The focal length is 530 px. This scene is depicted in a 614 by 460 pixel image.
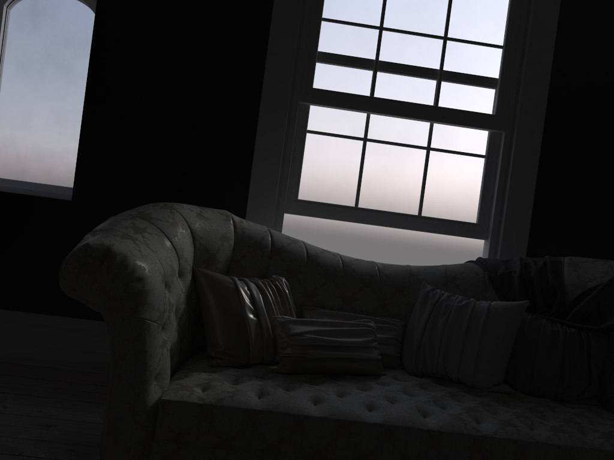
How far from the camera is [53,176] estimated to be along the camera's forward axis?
3761 mm

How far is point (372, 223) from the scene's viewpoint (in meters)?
3.50

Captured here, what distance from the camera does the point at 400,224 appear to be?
3.51 meters

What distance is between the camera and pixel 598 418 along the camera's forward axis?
2.23m

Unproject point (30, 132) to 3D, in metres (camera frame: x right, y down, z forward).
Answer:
(-1.95, -0.76, 3.75)

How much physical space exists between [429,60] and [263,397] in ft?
8.18

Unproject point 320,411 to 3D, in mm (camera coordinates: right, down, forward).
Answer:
(49, 624, 1936)

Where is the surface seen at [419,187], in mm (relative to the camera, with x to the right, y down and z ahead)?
(748, -356, 3537)

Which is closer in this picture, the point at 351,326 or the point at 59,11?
the point at 351,326

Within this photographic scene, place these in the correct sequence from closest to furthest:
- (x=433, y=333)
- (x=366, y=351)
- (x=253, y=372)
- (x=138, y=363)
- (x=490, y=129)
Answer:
(x=138, y=363) < (x=253, y=372) < (x=366, y=351) < (x=433, y=333) < (x=490, y=129)

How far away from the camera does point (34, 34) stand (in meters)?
3.74

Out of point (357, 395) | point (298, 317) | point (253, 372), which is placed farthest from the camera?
point (298, 317)

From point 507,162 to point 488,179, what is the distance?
0.54 ft

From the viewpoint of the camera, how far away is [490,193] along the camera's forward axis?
354cm

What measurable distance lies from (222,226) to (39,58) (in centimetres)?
216

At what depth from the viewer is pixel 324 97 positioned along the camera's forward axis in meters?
3.41

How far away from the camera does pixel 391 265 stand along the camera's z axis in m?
3.05

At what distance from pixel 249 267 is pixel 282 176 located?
0.88m

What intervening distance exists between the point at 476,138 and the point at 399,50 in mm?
773

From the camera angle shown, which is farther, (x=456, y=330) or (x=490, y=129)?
(x=490, y=129)

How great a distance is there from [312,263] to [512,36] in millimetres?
2054

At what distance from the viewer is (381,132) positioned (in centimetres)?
352

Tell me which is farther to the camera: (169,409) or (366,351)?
(366,351)
